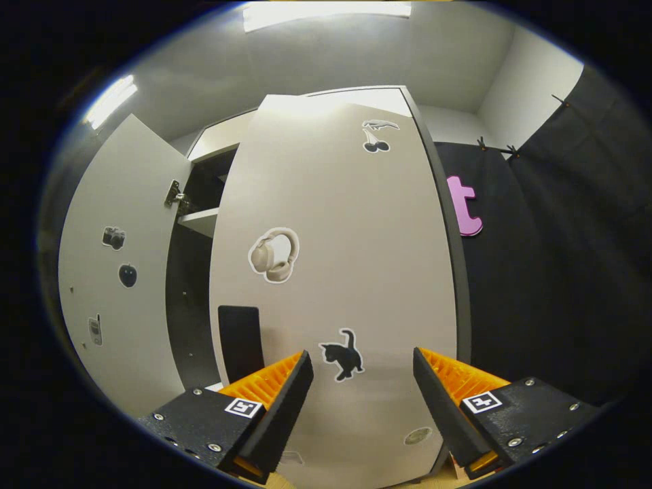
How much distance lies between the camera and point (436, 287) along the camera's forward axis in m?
0.199

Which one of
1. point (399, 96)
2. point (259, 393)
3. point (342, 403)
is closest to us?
point (259, 393)

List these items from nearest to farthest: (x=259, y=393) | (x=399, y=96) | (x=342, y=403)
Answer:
(x=259, y=393)
(x=342, y=403)
(x=399, y=96)

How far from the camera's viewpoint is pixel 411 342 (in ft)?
0.598

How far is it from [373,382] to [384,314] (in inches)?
3.28

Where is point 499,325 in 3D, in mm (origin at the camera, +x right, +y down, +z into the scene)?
(571, 313, 509)

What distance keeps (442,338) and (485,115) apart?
6.892 ft

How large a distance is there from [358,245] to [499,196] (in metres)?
0.819

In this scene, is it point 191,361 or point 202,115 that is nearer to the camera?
point 191,361

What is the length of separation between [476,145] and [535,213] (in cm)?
47.3

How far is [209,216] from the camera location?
0.381 metres

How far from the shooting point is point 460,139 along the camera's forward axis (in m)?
1.222

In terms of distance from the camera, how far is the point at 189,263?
43.5cm

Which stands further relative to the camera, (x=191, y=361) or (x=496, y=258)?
(x=496, y=258)

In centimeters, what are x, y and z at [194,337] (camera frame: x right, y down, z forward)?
(-32.0, 24.1, 40.0)

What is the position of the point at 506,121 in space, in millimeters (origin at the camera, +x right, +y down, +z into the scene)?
(1271, -1067, 922)

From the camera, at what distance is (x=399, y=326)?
0.623 feet

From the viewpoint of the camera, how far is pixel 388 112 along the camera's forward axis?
30.1 centimetres

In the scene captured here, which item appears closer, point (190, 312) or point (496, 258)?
point (190, 312)

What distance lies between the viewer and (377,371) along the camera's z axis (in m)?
0.175

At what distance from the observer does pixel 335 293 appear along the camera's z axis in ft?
0.679

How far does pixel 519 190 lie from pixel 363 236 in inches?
36.05

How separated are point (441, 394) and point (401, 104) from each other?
0.480 m
